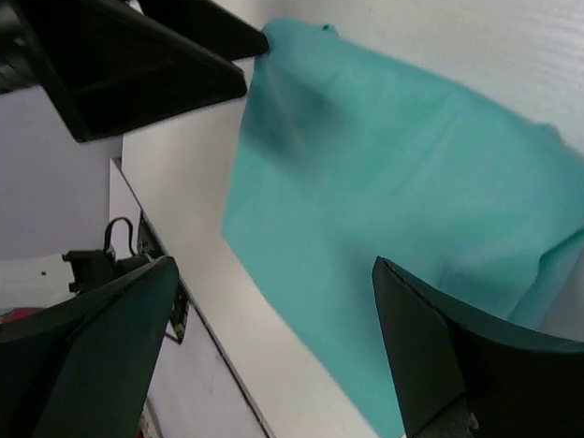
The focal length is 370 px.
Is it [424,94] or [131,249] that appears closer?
[424,94]

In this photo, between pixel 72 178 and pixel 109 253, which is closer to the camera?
pixel 109 253

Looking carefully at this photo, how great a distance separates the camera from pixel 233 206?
0.348 metres

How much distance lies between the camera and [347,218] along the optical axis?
0.253 meters

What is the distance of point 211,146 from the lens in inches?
17.07

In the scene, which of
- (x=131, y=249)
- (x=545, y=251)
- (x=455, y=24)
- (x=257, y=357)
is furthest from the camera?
(x=131, y=249)

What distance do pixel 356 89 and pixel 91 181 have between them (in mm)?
728

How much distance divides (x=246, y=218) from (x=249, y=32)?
156 millimetres

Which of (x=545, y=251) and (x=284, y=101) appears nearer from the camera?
(x=545, y=251)

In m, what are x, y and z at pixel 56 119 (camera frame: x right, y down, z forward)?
(-0.437, -0.185, 0.673)

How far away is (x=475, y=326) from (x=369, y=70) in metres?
0.183

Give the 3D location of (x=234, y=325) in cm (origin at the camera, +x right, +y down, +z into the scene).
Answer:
(-7.0, 12.9, 44.4)

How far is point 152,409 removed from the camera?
2.702 feet

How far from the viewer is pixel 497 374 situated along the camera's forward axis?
61 mm

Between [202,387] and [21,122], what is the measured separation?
56.0 centimetres

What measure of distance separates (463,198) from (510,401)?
147mm

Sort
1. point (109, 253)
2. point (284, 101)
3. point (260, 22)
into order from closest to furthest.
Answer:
point (284, 101) → point (260, 22) → point (109, 253)

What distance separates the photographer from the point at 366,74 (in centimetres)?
22.4

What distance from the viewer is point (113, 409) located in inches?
3.75

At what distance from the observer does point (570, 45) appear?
161 millimetres

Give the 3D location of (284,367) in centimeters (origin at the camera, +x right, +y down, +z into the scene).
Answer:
(-0.7, 15.1, 37.0)

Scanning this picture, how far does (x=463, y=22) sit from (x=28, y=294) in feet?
1.798

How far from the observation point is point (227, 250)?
43.3cm
